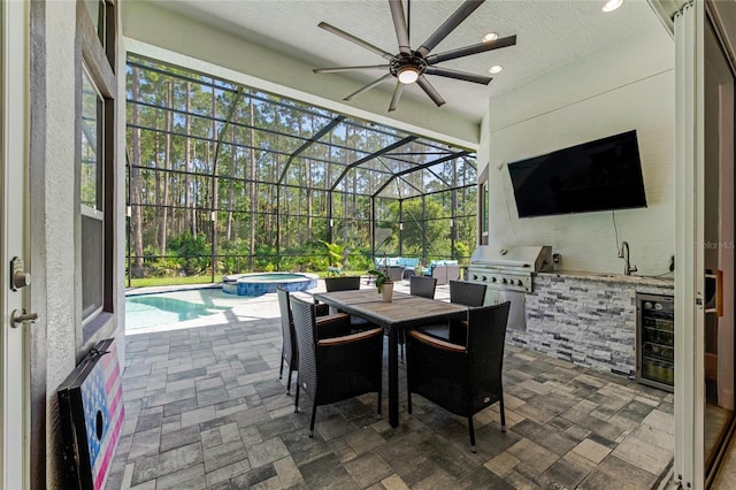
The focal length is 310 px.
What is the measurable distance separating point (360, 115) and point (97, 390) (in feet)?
15.0

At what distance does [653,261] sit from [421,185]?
9.28 metres

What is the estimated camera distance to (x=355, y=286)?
4027 millimetres

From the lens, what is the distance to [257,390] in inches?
111

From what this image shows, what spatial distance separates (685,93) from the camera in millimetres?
1580

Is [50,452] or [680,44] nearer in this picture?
[50,452]

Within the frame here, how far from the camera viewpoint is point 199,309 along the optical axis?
21.1ft

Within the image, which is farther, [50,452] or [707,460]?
[707,460]

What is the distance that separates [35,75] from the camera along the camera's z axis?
1116 mm

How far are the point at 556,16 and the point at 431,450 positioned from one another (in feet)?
14.0

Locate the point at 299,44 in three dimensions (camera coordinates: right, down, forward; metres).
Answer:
(-0.84, -2.47, 3.81)

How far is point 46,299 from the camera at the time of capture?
123 centimetres

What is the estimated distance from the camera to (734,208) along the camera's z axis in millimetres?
2355

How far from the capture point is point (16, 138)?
1017mm

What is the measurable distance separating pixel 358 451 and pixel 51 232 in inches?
77.0

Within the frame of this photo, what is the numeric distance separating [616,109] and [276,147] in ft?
30.2

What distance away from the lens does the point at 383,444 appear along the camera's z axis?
201 centimetres

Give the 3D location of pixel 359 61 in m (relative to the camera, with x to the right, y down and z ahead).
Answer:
(-0.12, -2.48, 4.19)

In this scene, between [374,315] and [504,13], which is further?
[504,13]

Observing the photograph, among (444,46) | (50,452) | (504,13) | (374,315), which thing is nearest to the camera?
(50,452)

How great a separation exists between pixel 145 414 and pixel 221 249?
12376 millimetres

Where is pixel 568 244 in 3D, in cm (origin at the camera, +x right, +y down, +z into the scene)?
(267, -1, 413)

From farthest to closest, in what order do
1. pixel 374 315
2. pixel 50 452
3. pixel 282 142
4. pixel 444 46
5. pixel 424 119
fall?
pixel 282 142
pixel 424 119
pixel 444 46
pixel 374 315
pixel 50 452
